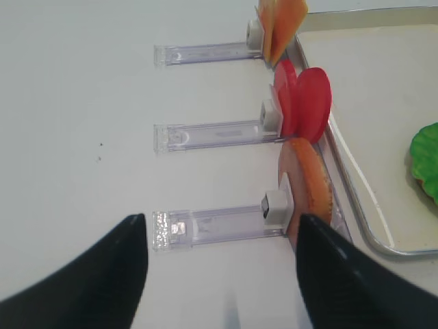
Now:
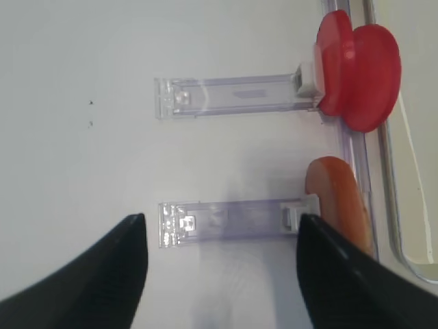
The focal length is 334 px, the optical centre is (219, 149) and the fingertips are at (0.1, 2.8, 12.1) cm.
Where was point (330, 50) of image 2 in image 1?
[282, 89]
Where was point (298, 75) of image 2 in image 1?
[263, 112]
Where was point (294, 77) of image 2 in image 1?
[260, 114]
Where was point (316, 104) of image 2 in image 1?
[279, 133]
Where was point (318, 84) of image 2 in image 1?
[277, 111]
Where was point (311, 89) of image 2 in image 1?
[273, 118]
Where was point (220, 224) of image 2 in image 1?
[208, 229]
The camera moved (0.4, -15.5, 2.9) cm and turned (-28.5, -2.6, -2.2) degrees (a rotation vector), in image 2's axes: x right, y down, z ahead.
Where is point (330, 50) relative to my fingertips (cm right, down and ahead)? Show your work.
In image 1: (282, 89)
Lens distortion: small
Without the rotation = (282, 89) rotated by (28.5, 2.6, 2.2) degrees = (323, -117)
Disparity in y = -117 - 50 = -167 px
Pixels from centre = -117 - 149 = -266 px
Depth = (focal length * move down - pixels from centre * move ahead) / disparity = (334 * (-15.5) - (-266) * 2.9) / (-167) = (-5177 - (-771.4)) / (-167) = -4405.6 / (-167) = 26.4 cm
Right of the camera = (x - centre x) * depth / focal length = (330 - 219) * 26.4 / 334 = 8.8 cm
Down from the camera = (y - centre y) * depth / focal length = (50 - 149) * 26.4 / 334 = -7.8 cm
From the fingertips = (right, down, depth) - fingertips = (8.8, -7.8, 26.4) - (0.1, 2.8, 12.1) = (8.7, -10.6, 14.3) cm
Between the fingers? no
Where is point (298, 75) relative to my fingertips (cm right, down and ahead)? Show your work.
In image 1: (263, 112)
Lens distortion: small
Without the rotation = (263, 112) rotated by (28.5, 2.6, 2.2) degrees = (295, -82)
Disparity in y = -82 - 75 = -157 px
Pixels from centre = -82 - 149 = -231 px
Depth = (focal length * move down - pixels from centre * move ahead) / disparity = (334 * (-15.5) - (-231) * 2.9) / (-157) = (-5177 - (-669.9)) / (-157) = -4507.1 / (-157) = 28.7 cm
Right of the camera = (x - centre x) * depth / focal length = (298 - 219) * 28.7 / 334 = 6.8 cm
Down from the camera = (y - centre y) * depth / focal length = (75 - 149) * 28.7 / 334 = -6.4 cm
From the fingertips = (right, down, depth) - fingertips = (6.8, -6.4, 28.7) - (0.1, 2.8, 12.1) = (6.7, -9.2, 16.6) cm
Between the fingers? no
